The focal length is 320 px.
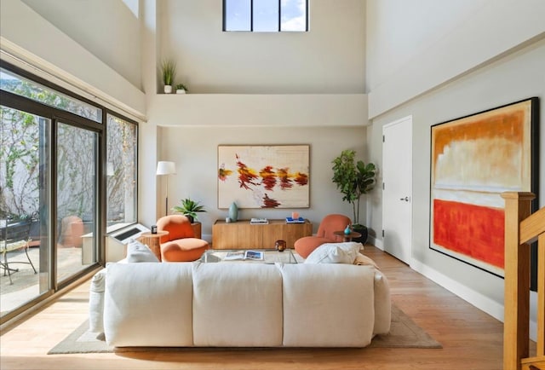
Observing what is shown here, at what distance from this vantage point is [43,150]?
3.49 metres

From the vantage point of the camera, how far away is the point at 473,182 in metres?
3.44

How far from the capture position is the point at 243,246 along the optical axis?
5961 millimetres

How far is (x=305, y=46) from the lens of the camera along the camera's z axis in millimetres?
6512

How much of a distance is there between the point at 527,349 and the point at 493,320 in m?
1.37

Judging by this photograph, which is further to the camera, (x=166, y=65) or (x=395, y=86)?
(x=166, y=65)

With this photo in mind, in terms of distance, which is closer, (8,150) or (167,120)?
(8,150)

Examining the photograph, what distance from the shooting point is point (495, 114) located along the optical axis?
3123 mm

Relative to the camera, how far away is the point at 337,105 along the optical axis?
621 centimetres

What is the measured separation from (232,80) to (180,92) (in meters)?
1.04

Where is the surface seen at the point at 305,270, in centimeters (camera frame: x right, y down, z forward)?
(25, 66, 247)

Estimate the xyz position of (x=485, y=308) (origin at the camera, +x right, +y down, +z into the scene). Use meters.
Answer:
(2.15, 1.24, 3.24)

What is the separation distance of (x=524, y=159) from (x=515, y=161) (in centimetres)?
9

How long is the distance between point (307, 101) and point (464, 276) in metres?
3.97

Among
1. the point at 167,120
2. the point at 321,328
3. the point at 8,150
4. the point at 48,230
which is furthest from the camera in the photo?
the point at 167,120

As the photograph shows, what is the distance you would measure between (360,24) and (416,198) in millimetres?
3936

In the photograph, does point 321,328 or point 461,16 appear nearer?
point 321,328

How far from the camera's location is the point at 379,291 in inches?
103

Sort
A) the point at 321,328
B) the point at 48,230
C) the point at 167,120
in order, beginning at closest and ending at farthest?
the point at 321,328
the point at 48,230
the point at 167,120

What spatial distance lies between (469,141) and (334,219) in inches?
88.9

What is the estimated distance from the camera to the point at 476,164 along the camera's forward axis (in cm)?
339

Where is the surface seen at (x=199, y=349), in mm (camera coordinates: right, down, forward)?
(-584, 1314, 2572)

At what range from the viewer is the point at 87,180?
443 centimetres
